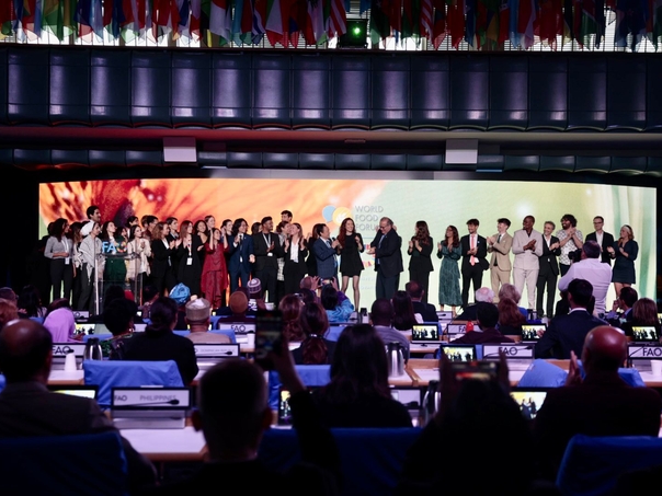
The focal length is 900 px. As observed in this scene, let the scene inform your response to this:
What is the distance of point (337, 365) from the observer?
3658 millimetres

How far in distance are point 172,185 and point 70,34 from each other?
3744mm

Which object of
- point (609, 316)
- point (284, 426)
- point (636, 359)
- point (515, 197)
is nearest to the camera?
point (284, 426)

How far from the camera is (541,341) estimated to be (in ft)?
22.2

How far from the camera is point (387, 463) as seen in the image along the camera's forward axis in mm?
3190

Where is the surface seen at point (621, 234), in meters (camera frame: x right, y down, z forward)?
(5.64, -0.25, 17.36)

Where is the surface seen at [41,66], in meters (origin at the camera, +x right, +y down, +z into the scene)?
(-5.52, -3.47, 17.27)

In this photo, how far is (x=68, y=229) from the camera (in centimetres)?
1761

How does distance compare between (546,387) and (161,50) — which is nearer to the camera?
(546,387)

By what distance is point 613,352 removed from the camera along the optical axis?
11.9 feet

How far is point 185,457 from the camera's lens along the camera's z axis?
366 centimetres

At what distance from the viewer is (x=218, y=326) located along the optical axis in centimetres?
879

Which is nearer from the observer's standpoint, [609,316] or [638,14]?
[609,316]

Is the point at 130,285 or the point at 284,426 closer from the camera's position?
the point at 284,426

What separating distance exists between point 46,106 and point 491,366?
1623 centimetres

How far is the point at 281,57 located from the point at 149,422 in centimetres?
1423

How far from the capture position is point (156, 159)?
62.6 ft

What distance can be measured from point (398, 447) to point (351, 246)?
1377cm

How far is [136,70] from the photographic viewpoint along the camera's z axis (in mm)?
17410

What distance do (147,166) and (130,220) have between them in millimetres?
2462

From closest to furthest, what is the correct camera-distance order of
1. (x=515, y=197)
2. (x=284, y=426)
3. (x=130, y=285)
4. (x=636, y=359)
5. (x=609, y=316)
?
1. (x=284, y=426)
2. (x=636, y=359)
3. (x=609, y=316)
4. (x=130, y=285)
5. (x=515, y=197)

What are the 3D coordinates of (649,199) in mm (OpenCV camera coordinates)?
(7032, -1065, 19789)

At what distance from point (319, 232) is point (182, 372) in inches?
440
